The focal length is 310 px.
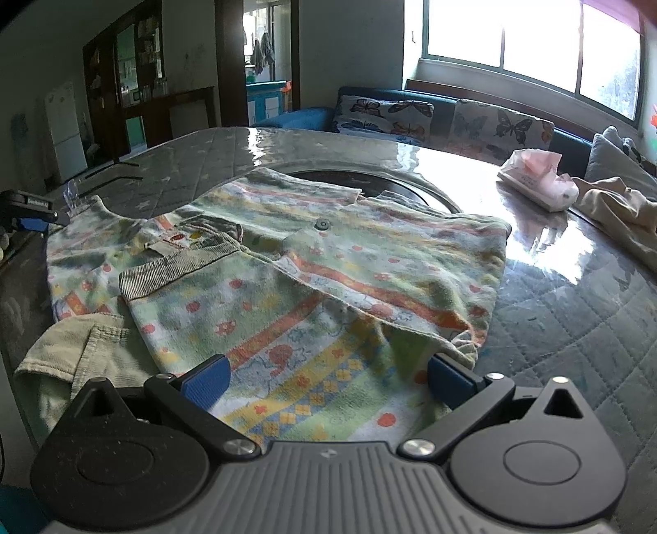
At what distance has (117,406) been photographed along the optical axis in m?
0.061

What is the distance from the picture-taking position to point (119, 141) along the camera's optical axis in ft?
10.778

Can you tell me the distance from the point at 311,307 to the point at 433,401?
90 millimetres

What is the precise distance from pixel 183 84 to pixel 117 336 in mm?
3219

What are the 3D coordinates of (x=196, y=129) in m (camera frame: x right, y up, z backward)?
(-1.312, 1.545, -2.573)

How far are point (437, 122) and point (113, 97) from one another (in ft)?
14.348

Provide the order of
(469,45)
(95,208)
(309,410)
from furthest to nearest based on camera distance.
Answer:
1. (469,45)
2. (95,208)
3. (309,410)

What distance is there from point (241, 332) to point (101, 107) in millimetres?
5102

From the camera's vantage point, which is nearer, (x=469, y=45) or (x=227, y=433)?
(x=227, y=433)

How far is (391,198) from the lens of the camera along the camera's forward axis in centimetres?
34.5

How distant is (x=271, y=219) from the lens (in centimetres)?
30.1

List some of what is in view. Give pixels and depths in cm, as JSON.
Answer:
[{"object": "quilted star table cover", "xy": [574, 328], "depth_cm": 18.2}, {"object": "tissue pack", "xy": [537, 176], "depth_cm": 35.2}]

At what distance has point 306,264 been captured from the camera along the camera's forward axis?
0.771 feet

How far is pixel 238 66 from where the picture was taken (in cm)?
221.8

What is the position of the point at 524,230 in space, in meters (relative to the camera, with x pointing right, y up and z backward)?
(0.228, 0.063, -0.300)

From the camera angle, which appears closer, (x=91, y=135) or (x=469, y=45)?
(x=469, y=45)

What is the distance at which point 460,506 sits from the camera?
38 mm

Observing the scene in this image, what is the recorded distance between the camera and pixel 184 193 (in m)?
0.371
